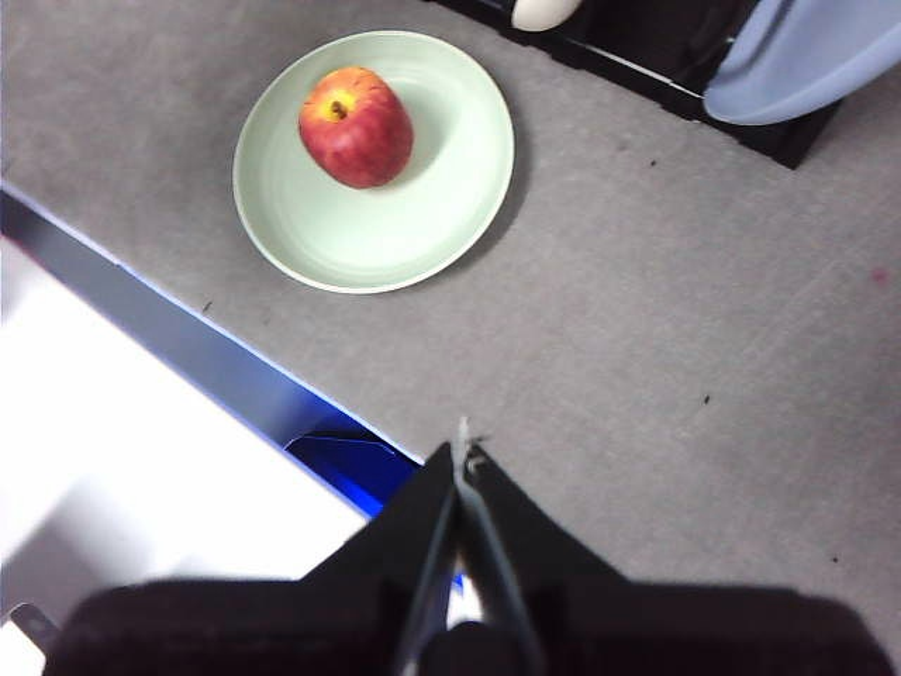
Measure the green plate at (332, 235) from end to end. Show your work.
True size ≈ 20.2 cm
Edge pixels: (273, 263), (475, 61)
Size in pixels = √((475 − 273)² + (263 − 61)²) = 286 px
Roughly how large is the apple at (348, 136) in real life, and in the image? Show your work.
True size ≈ 6.7 cm
Edge pixels: (320, 165), (393, 93)
Size in pixels = √((393 − 320)² + (165 − 93)²) = 103 px
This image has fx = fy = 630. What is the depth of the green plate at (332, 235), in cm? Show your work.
Depth = focal length × true size ÷ size in pixels = 630 × 20.2 ÷ 286 = 44.5 cm
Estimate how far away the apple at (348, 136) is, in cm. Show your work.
Depth = focal length × true size ÷ size in pixels = 630 × 6.7 ÷ 103 = 41.0 cm
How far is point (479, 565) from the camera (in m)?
0.102
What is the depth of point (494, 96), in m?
0.445
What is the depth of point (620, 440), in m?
0.401
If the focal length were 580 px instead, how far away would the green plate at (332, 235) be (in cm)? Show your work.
Depth = focal length × true size ÷ size in pixels = 580 × 20.2 ÷ 286 = 41.0 cm
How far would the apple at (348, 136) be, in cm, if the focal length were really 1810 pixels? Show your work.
Depth = focal length × true size ÷ size in pixels = 1810 × 6.7 ÷ 103 = 117.7 cm
